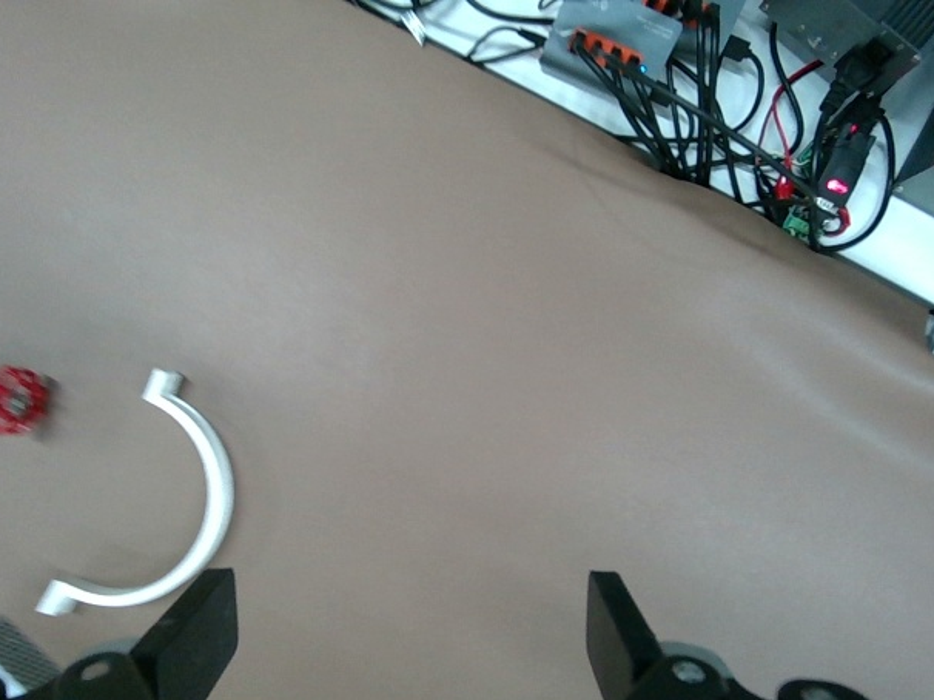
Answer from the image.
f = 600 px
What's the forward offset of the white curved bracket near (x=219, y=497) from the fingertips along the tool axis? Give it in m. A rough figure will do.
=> The along-axis distance from the fingertips to the white curved bracket near (x=219, y=497) works out to 0.28 m.
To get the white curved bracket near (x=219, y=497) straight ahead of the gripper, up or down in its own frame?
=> For pointing at the white curved bracket near (x=219, y=497), the required vertical shift in gripper coordinates is down.
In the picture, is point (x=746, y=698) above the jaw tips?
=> Nope.
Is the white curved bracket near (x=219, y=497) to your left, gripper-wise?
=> Yep.
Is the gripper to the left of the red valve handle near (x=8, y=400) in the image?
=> Nope.
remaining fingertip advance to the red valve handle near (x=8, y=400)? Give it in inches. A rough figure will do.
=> The remaining forward travel before the fingers are even with the red valve handle near (x=8, y=400) is 11 in.
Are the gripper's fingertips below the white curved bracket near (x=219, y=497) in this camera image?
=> Yep.
